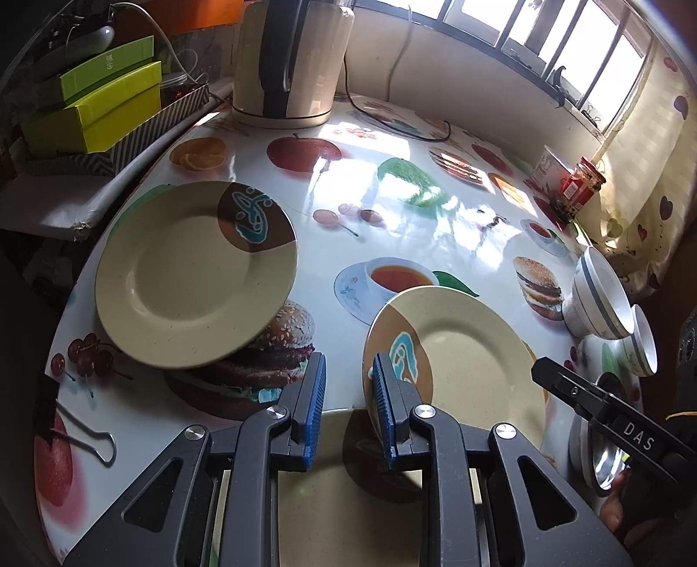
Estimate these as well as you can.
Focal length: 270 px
For this image, determine the depth of the point at column 469, row 253. Reply in plain English. From where the picture was taken, the point at column 469, row 253 is about 239 millimeters away.
quick q: the point at column 512, row 285 farther from cam than the point at column 464, row 80? No.
How far does the camera sit from the point at column 537, row 251? Reply in plain English. The camera sees the point at column 537, row 251 at a depth of 284 millimeters.
I'm trying to tell which is farther from the camera, the point at column 307, row 102 or the point at column 298, row 64. Reply in plain English. Depth comparison of the point at column 307, row 102 and the point at column 298, row 64: the farther is the point at column 307, row 102.
